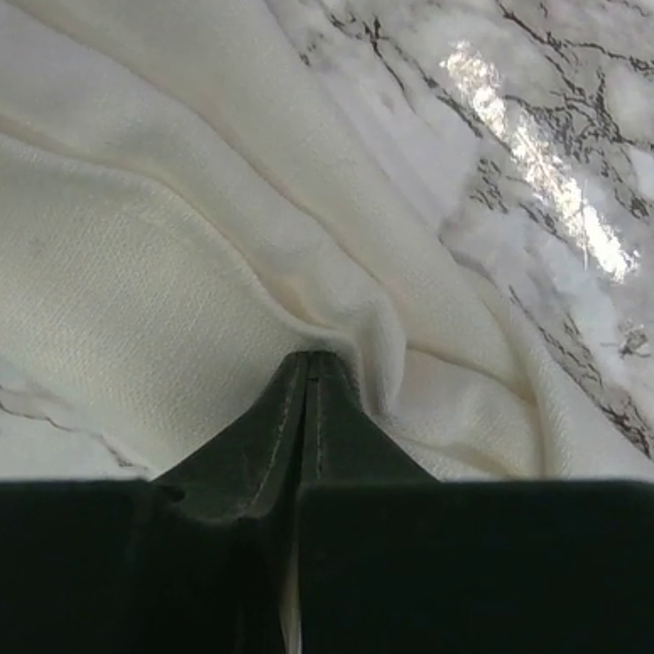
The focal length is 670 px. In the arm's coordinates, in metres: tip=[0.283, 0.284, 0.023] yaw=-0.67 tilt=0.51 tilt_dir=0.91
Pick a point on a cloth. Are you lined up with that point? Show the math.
Cloth: pixel (65, 132)
Going straight down, the gripper lands at: (312, 350)
Gap right in the picture ~ -0.046 m
Gap up in the picture ~ 0.053 m
Picture right, in the arm's axes = (cos(yaw), sin(yaw)) = (cos(-0.67), sin(-0.67)) = (0.784, -0.621)
Picture up, in the arm's axes = (-sin(yaw), cos(yaw)) = (0.621, 0.784)
Move = gap right * picture right + gap up * picture up = -0.046 * (0.784, -0.621) + 0.053 * (0.621, 0.784) = (-0.003, 0.070) m
Goal = tip + move = (0.283, 0.284) + (-0.003, 0.070) = (0.280, 0.354) m
Distance to move = sqrt((-0.003)**2 + 0.070**2) = 0.070 m
Lined up (within 0.02 m)? 0.070 >= 0.02, so no
